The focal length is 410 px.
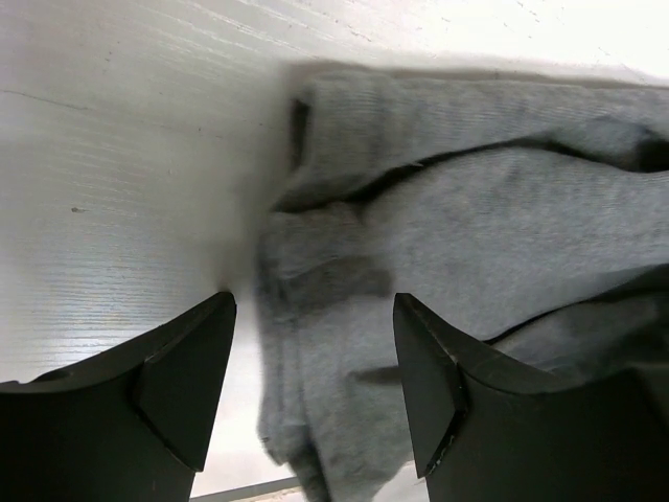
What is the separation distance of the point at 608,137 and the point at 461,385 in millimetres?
111

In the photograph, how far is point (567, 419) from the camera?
45 millimetres

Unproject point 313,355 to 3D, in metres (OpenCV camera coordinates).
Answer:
(-0.006, 0.042, 0.164)

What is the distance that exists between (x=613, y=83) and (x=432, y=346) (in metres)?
0.115

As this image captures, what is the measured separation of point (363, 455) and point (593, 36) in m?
0.204

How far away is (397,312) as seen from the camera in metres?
0.136

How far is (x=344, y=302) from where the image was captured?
150 millimetres

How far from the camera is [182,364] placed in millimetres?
98

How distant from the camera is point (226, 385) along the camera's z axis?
0.196 metres

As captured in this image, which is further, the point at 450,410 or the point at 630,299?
the point at 630,299

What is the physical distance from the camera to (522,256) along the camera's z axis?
0.511ft

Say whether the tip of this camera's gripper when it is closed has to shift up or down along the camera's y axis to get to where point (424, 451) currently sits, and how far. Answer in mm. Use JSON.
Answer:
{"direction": "down", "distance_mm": 32}

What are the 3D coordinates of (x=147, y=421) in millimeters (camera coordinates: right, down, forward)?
(-36, 34, 80)

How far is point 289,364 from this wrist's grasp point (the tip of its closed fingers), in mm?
38

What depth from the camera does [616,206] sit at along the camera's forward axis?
14.5 centimetres

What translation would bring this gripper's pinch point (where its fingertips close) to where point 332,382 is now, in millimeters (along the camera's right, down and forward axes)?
(7, 41, 29)

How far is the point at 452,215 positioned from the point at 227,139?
75 millimetres

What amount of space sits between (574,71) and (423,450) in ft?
0.401

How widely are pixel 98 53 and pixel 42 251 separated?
5.9 centimetres

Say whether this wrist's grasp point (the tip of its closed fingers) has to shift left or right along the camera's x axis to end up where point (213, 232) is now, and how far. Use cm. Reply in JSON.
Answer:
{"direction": "left", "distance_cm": 3.0}

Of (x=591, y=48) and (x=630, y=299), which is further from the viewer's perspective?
(x=630, y=299)

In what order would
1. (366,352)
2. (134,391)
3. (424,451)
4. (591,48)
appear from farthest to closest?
(366,352), (591,48), (424,451), (134,391)

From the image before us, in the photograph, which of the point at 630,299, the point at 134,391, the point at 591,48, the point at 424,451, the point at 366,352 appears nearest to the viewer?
the point at 134,391

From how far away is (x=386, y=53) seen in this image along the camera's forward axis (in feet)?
0.330

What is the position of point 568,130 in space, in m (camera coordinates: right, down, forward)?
(0.076, -0.038, 0.128)

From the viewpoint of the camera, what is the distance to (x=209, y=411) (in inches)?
4.69
